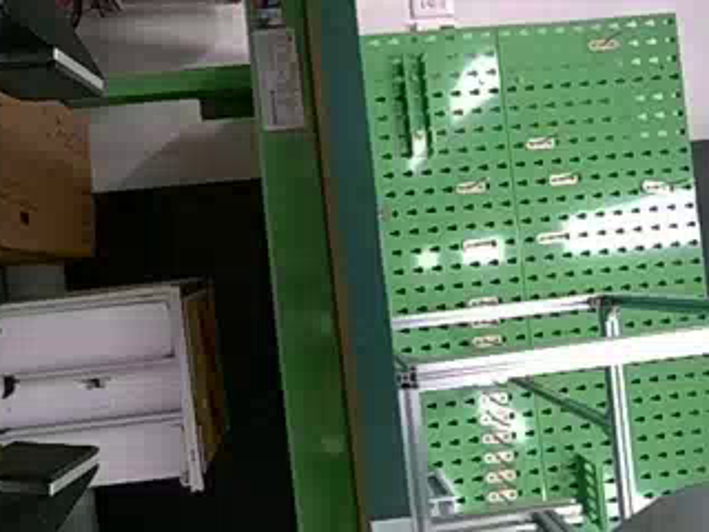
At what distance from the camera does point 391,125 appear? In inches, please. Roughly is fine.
Around 49in.
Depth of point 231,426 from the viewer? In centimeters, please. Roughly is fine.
That's 123cm.
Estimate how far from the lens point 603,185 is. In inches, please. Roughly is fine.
Roughly 51in from the viewpoint.
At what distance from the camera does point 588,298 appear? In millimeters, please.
Estimated at 808mm.
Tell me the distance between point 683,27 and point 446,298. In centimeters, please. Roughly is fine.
Around 110cm, point to point.
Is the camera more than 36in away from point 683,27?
Yes.
